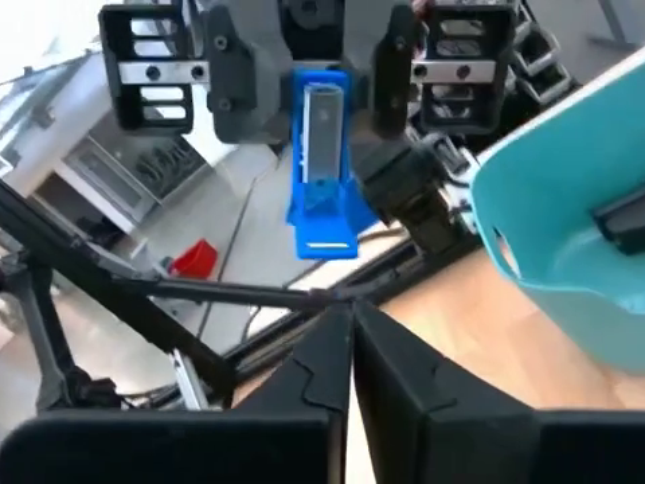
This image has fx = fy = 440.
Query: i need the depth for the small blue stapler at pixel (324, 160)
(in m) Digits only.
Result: 0.129
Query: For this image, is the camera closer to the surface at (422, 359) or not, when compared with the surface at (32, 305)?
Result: yes
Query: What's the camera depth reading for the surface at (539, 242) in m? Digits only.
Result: 0.399
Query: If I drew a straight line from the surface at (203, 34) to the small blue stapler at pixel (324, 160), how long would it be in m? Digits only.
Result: 0.111
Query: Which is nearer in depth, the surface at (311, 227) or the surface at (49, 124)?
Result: surface at (311, 227)
